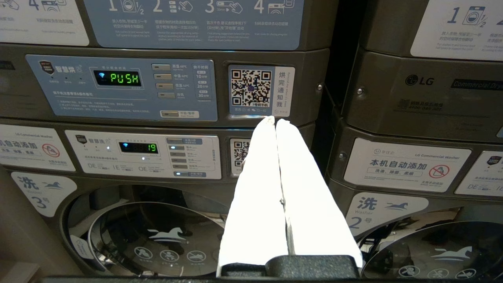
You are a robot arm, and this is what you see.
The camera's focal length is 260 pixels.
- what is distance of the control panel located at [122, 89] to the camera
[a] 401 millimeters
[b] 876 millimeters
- a
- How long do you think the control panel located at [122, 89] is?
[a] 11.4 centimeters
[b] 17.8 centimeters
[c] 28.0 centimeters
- c
